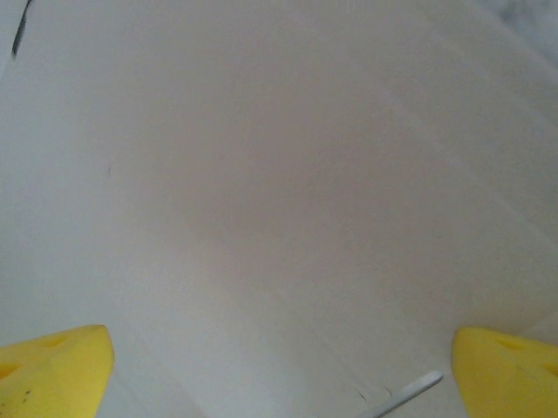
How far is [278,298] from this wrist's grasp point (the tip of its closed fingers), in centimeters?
2.2

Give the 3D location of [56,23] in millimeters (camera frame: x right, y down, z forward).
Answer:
(-87, -73, 132)

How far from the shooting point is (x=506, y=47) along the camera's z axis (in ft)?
0.257

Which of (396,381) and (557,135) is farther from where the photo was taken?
(396,381)

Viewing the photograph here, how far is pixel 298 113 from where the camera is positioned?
100mm

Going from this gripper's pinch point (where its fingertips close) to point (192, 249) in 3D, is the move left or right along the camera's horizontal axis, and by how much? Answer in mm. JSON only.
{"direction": "left", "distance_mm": 32}

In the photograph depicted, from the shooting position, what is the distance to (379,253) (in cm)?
9.8

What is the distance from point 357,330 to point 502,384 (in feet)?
0.130

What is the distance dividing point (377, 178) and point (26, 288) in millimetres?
178

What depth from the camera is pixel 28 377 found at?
0.065 meters

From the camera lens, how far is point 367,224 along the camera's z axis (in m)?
0.098

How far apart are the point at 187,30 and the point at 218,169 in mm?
46

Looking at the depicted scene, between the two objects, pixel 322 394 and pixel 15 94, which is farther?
pixel 15 94

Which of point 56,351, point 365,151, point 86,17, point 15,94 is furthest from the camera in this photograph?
point 15,94

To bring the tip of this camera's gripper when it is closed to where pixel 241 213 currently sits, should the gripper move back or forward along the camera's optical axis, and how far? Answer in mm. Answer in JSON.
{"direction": "forward", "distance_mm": 21}

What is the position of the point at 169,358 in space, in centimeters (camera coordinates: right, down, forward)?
(-4.4, 6.0, 13.9)

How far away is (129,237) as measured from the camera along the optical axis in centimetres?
13.6

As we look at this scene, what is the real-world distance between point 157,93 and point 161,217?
1.74 inches

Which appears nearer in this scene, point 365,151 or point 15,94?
point 365,151

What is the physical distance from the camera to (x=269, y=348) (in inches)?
4.66

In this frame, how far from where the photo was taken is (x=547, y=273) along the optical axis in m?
0.083

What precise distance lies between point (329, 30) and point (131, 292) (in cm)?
12.1

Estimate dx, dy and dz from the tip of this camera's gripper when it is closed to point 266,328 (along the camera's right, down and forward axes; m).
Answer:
(-0.005, 0.004, 0.025)

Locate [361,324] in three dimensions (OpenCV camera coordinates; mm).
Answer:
(25, 34, 104)

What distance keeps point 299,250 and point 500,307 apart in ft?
0.184

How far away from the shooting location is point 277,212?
109mm

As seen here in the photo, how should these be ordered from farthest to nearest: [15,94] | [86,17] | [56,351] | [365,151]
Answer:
1. [15,94]
2. [86,17]
3. [365,151]
4. [56,351]
